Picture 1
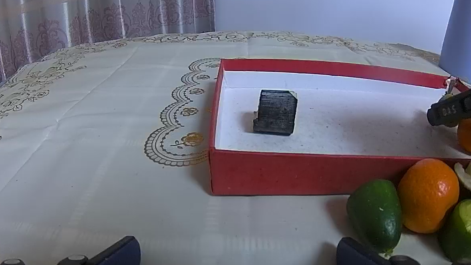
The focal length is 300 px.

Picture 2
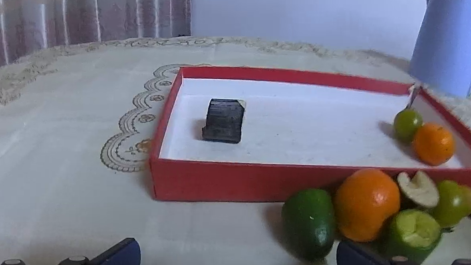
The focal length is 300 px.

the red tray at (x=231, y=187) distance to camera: 19 centimeters
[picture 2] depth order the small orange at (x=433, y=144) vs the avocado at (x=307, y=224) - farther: the small orange
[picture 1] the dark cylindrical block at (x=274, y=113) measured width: 3 centimeters
